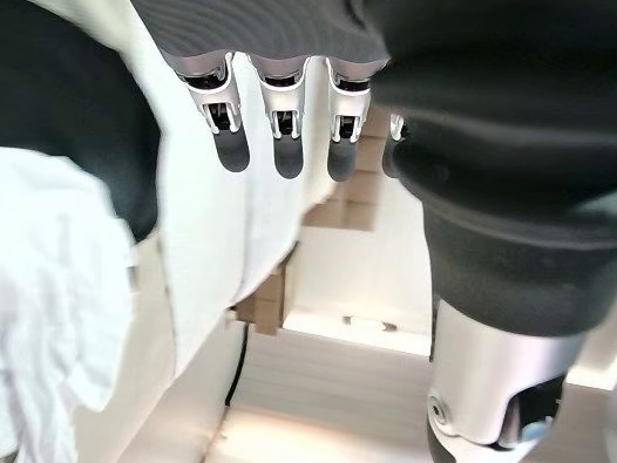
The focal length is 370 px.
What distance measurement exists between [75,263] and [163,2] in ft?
1.12

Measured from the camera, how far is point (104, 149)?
0.39 metres

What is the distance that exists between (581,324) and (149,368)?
662mm

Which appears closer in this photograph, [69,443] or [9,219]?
[9,219]

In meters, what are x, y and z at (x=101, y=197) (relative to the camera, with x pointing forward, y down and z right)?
(0.372, -0.033, -0.204)

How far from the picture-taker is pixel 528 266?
5.9 cm

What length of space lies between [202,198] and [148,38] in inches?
10.79

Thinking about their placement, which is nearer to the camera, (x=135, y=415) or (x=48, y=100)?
(x=48, y=100)

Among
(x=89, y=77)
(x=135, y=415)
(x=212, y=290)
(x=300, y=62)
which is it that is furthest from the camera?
(x=212, y=290)

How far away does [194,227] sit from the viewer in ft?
2.24

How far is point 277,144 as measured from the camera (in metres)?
0.16

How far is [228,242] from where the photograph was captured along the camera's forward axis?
85.6cm

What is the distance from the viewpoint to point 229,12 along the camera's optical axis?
71mm

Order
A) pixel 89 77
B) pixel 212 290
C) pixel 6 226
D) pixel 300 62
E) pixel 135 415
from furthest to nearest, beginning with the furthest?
pixel 212 290 > pixel 135 415 > pixel 89 77 > pixel 6 226 > pixel 300 62

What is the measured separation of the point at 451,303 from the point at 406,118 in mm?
36

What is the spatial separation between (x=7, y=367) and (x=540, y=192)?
1.412ft

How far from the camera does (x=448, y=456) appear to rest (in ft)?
0.30

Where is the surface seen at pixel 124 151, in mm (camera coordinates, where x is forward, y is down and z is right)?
(417, -87, -201)

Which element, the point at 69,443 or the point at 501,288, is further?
the point at 69,443

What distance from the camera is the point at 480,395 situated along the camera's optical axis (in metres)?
0.07

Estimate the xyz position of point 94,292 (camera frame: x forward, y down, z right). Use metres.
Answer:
(0.366, 0.062, -0.210)

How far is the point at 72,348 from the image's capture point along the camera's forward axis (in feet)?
1.19

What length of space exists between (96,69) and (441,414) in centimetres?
43.8
